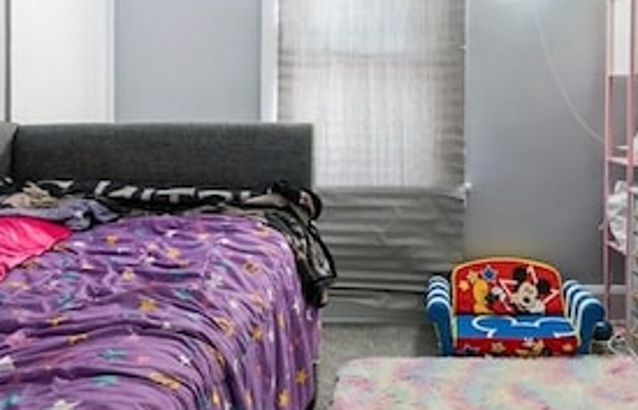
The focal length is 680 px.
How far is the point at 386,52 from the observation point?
3428mm

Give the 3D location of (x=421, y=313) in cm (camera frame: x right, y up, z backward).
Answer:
(53, -53, -349)

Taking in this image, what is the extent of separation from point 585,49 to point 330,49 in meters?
1.33

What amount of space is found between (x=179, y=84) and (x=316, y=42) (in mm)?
765

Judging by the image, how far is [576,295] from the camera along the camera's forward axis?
116 inches

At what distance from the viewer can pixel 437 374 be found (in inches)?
106

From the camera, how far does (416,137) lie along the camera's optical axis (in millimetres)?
3478

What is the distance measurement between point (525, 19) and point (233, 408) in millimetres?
2610

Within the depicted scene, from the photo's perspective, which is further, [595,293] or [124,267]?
[595,293]

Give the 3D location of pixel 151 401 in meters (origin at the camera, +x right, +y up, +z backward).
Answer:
(-0.24, -0.29, -1.12)

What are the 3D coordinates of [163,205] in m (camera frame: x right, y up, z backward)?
(-0.55, 0.02, -2.59)

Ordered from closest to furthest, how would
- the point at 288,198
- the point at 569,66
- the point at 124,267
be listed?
the point at 124,267 → the point at 288,198 → the point at 569,66

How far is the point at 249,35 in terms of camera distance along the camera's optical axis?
354 cm

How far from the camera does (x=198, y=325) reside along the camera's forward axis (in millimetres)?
1440

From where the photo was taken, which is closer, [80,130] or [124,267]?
[124,267]

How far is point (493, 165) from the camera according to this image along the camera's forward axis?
11.4 ft

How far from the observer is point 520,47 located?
333cm

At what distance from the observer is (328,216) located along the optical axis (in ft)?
11.7

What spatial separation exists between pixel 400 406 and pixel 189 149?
4.09ft

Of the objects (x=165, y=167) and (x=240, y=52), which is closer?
(x=165, y=167)

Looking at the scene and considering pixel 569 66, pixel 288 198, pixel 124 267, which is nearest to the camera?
pixel 124 267

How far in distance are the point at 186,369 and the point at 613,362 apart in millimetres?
2055

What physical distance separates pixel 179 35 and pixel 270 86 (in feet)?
1.83
